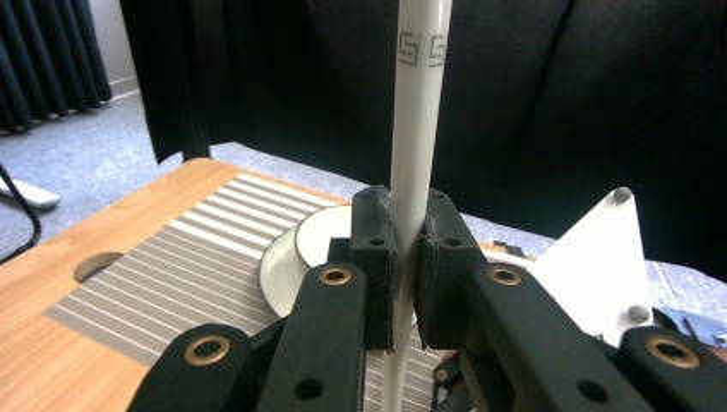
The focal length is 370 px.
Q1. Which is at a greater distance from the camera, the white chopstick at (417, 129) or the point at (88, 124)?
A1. point at (88, 124)

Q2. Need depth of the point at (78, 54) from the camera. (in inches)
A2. 74.6

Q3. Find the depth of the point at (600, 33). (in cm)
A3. 96.8

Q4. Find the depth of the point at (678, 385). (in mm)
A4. 50

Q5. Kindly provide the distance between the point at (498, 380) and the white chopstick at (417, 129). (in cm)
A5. 5.0

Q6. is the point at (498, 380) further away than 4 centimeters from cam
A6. Yes

